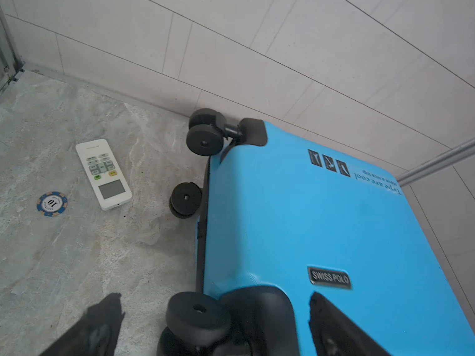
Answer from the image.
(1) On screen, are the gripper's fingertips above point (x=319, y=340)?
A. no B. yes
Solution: B. yes
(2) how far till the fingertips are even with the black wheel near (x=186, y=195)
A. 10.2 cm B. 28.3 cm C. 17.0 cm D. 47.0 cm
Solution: B. 28.3 cm
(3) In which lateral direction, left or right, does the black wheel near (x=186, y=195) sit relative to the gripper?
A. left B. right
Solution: A. left
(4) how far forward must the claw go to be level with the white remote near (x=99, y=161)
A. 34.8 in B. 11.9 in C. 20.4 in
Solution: B. 11.9 in
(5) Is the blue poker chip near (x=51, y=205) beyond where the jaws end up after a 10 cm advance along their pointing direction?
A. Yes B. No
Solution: A. Yes
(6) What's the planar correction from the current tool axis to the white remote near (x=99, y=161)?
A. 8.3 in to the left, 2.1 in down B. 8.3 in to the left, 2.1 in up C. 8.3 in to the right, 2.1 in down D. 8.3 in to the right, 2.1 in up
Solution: A. 8.3 in to the left, 2.1 in down
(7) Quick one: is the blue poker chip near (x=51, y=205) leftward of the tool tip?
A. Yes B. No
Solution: A. Yes
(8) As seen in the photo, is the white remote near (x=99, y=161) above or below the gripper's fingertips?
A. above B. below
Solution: A. above
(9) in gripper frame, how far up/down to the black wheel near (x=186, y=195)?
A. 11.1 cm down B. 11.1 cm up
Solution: A. 11.1 cm down
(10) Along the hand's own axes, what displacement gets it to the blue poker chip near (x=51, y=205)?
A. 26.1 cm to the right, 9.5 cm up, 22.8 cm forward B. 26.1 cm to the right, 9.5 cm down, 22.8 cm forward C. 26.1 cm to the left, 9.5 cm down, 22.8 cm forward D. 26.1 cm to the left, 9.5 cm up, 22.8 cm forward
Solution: C. 26.1 cm to the left, 9.5 cm down, 22.8 cm forward
